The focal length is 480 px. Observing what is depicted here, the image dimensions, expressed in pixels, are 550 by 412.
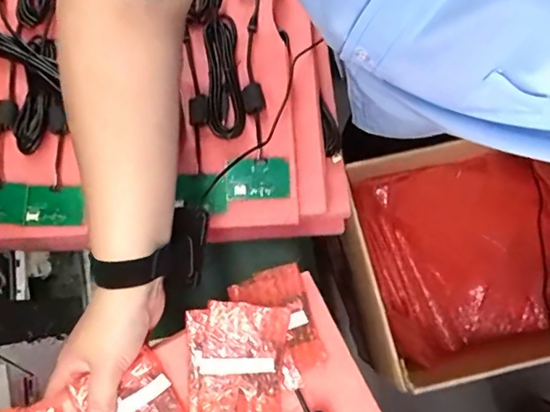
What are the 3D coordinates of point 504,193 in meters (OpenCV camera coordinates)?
(0.355, -0.020, 0.754)

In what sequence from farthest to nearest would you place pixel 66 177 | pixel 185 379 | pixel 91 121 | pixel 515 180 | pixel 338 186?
pixel 515 180 > pixel 338 186 > pixel 66 177 > pixel 185 379 > pixel 91 121

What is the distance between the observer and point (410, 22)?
253 mm

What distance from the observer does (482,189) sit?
769 millimetres

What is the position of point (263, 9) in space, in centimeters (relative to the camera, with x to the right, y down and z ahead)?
(-1.4, -23.7, 56.8)

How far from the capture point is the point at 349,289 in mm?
738

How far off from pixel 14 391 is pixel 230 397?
14.32 inches

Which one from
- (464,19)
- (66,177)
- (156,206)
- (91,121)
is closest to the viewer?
(464,19)

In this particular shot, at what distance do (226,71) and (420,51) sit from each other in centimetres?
31.6

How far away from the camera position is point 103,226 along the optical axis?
356 mm

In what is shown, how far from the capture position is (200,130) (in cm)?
53.9

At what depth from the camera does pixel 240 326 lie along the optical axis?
0.400 metres

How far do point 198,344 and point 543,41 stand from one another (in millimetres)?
322

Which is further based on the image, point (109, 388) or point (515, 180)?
point (515, 180)

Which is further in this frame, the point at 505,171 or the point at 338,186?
the point at 505,171

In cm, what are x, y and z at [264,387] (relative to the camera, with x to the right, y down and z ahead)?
(-0.9, 15.4, 40.7)

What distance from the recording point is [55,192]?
1.704 feet

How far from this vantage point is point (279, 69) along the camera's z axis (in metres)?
0.545

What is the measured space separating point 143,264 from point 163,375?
0.314 ft

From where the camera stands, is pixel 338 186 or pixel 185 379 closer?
pixel 185 379

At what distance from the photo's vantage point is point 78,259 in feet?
2.147

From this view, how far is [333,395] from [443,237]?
41.6 cm

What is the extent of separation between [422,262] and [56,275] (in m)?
0.553
